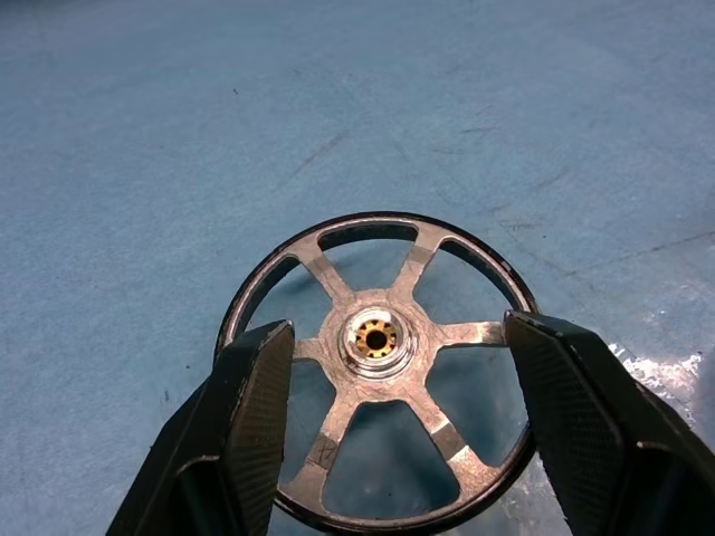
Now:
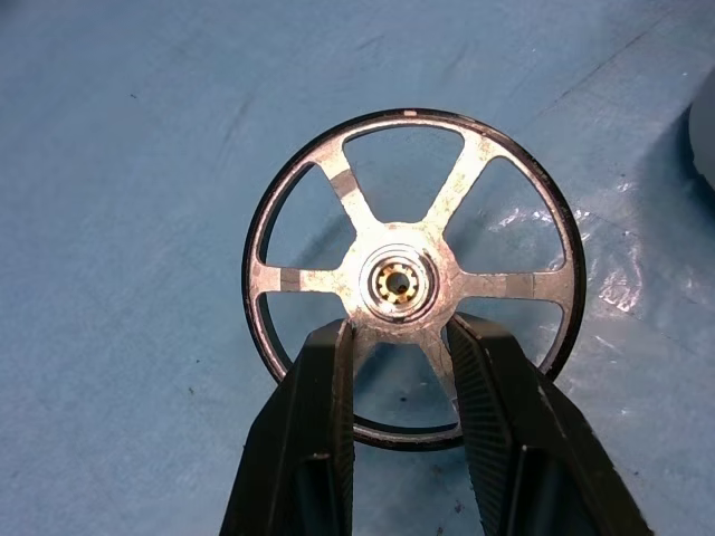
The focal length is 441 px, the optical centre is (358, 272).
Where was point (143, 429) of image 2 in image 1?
[96, 415]
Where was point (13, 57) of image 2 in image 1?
[144, 20]
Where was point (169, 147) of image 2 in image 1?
[249, 148]
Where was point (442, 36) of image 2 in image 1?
[549, 151]
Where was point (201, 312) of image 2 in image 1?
[213, 316]
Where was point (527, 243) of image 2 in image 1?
hidden
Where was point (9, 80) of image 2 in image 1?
[130, 36]
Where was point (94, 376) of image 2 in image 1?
[72, 337]
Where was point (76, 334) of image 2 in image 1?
[75, 286]
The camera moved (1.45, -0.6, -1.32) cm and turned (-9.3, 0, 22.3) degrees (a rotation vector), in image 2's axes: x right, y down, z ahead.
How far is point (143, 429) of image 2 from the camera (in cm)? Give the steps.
In image 1: (96, 415)
Lens distortion: small
With the camera's turn undone = (96, 415) rotated by (9.3, 0, -22.3) degrees = (167, 423)
Disparity in x = 167 - 143 = 24 px
Pixels from centre = 167 - 358 = -191 px
Depth = (focal length * move right - pixels from centre * move ahead) / disparity = (441 * 1.45 - (-191) * (-1.32)) / 24 = (639.45 - 252.12) / 24 = 387.33 / 24 = 16.1 cm
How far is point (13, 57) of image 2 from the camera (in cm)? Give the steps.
In image 1: (144, 20)
Lens distortion: too large to triangulate
Depth: about 24.9 cm
